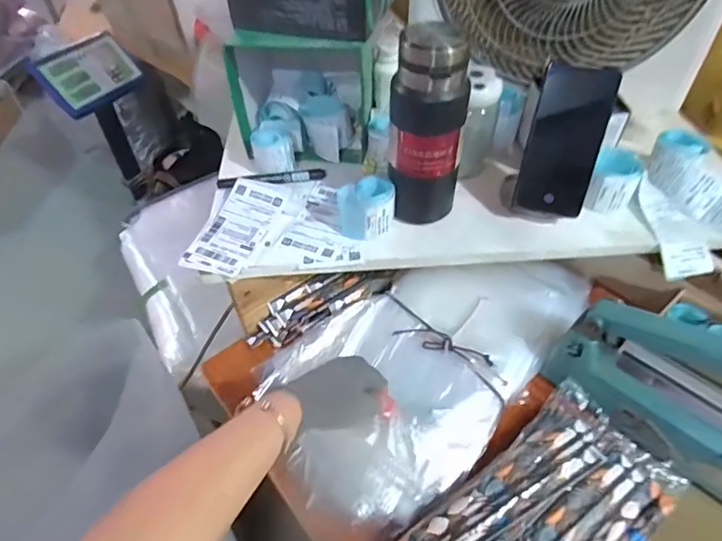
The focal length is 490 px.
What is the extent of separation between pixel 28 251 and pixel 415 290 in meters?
1.53

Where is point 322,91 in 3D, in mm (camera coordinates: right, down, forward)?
(-57, -264, 720)

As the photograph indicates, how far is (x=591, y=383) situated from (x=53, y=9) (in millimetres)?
2310

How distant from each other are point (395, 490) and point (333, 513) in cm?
6.7

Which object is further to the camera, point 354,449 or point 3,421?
point 3,421

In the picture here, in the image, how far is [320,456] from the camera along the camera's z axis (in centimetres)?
52.2

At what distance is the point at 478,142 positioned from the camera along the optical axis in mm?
630

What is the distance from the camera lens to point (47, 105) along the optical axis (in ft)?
5.63

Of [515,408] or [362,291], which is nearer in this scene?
[515,408]

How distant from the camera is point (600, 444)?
0.49m

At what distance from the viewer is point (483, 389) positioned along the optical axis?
21.54 inches

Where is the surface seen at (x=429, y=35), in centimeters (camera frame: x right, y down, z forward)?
(6.6, -22.5, 46.6)

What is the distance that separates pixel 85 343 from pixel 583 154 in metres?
1.77

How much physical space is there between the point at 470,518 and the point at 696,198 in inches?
18.00

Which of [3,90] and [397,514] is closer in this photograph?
[397,514]

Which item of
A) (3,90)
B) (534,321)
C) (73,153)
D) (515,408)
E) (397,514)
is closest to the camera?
(397,514)

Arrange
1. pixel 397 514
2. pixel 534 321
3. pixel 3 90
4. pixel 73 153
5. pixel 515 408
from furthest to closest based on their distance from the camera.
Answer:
1. pixel 3 90
2. pixel 73 153
3. pixel 534 321
4. pixel 515 408
5. pixel 397 514

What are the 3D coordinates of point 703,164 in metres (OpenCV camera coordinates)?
(0.414, -0.128, 0.588)

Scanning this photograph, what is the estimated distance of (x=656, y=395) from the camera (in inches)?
19.79

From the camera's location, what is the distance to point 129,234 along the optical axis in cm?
106.1

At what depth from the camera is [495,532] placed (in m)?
0.45

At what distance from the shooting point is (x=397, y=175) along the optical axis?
22.11 inches

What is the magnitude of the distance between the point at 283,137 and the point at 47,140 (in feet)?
4.43
